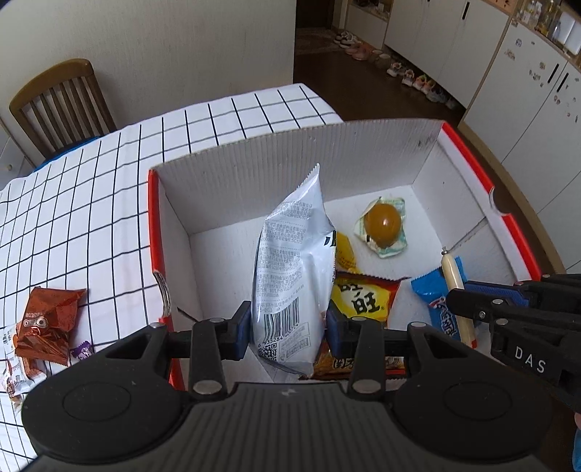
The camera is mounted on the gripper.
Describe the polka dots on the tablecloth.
The tablecloth has no polka dots; it is white with a grid of dark lines.
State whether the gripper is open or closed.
Closed on a bag
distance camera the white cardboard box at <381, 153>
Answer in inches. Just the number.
9.7
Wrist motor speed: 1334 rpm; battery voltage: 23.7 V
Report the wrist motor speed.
The wrist motor speed is 1334 rpm.
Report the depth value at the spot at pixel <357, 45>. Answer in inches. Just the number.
74.5
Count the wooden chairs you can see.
There is one wooden chair in view.
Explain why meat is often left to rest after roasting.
Resting lets the juices settle back into the meat, so less runs out when it is cut.
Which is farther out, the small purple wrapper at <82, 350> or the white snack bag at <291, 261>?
small purple wrapper
